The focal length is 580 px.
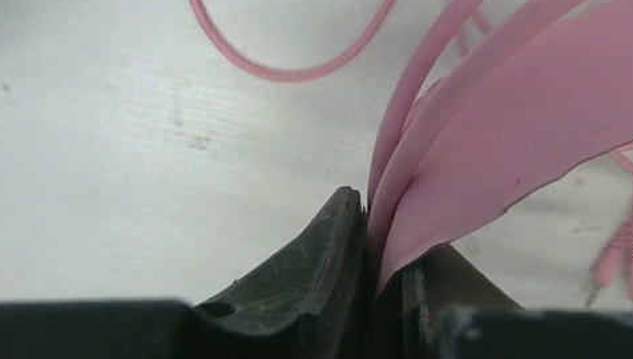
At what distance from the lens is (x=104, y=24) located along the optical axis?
263mm

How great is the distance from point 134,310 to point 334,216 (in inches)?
3.26

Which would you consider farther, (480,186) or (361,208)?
(361,208)

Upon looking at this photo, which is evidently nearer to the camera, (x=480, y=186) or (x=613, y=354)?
(x=613, y=354)

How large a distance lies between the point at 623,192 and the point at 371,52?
0.147 metres

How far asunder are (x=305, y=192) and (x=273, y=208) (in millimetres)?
18

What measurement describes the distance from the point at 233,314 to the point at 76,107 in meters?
0.230

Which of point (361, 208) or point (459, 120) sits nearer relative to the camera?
point (459, 120)

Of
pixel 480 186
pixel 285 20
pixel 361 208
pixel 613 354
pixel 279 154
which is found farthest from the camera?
pixel 279 154

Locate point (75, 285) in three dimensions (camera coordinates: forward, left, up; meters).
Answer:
(0.311, 0.118, -0.052)

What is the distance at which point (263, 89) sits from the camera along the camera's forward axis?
269 millimetres

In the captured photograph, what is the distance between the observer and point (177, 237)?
0.980ft

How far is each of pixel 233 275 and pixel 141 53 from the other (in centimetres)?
11.7

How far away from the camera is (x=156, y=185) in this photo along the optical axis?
11.40 inches

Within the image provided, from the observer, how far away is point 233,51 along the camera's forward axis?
0.865 feet

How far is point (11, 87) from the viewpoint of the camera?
0.907 feet

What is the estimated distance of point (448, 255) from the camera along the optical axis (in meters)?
0.097

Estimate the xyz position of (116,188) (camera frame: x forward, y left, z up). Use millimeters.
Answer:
(291, 93, -3)

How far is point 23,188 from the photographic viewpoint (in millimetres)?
294

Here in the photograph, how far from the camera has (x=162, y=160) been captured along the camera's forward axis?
0.285 meters

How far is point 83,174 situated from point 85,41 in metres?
0.063

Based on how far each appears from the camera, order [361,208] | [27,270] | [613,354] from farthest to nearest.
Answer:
1. [27,270]
2. [361,208]
3. [613,354]

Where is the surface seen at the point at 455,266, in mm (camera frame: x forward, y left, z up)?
(93, -23, -14)
